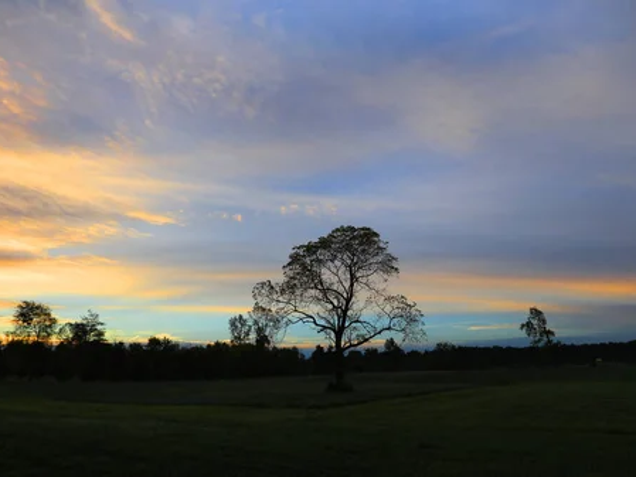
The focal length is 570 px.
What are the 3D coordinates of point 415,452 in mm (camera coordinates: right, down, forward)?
(3044, 6649, 17364)

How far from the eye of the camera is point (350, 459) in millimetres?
15986

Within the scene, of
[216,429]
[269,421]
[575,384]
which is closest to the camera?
[216,429]

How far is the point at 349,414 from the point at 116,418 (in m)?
12.8

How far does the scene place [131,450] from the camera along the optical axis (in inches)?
623

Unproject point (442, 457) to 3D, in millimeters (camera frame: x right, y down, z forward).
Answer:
(3684, 6485, 16438)

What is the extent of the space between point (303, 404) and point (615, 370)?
159 feet

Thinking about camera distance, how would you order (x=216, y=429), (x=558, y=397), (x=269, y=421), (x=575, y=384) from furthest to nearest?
1. (x=575, y=384)
2. (x=558, y=397)
3. (x=269, y=421)
4. (x=216, y=429)

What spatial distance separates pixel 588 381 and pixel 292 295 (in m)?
30.4

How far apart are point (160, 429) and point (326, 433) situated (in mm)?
6189

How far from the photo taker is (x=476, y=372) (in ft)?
248

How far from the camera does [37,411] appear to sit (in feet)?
104

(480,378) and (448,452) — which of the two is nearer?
(448,452)

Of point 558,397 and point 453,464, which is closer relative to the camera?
point 453,464

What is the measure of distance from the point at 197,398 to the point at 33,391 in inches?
1075

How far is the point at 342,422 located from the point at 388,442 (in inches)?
325

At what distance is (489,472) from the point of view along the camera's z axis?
14383mm

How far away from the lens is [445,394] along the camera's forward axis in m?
46.0

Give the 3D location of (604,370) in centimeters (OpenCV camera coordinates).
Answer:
(3676, 1698, 7012)

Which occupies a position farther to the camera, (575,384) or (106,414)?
(575,384)

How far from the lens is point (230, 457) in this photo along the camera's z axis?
15544 millimetres

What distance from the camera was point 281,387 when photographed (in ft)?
211

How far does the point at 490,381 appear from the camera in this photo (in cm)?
6191
